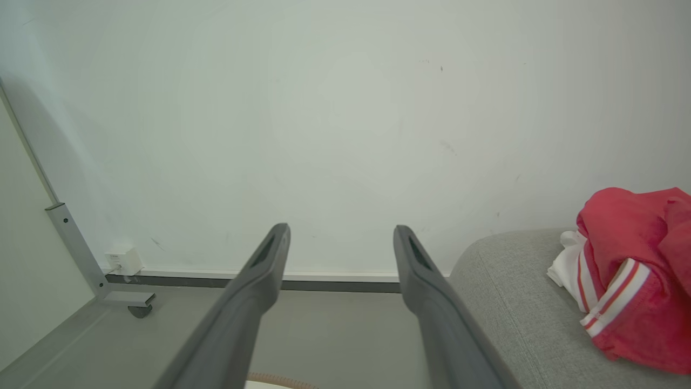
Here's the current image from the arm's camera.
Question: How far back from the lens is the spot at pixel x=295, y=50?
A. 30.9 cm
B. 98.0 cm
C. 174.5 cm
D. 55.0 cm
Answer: D

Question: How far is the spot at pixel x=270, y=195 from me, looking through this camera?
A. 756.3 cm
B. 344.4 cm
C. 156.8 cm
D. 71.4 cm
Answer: D

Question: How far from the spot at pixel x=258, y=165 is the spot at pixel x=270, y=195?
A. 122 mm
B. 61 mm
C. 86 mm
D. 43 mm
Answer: C

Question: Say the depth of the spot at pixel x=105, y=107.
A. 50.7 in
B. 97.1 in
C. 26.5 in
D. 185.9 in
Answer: C

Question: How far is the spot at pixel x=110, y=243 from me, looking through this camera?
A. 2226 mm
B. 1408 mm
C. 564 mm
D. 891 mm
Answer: D

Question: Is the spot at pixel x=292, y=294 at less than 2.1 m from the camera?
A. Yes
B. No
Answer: A

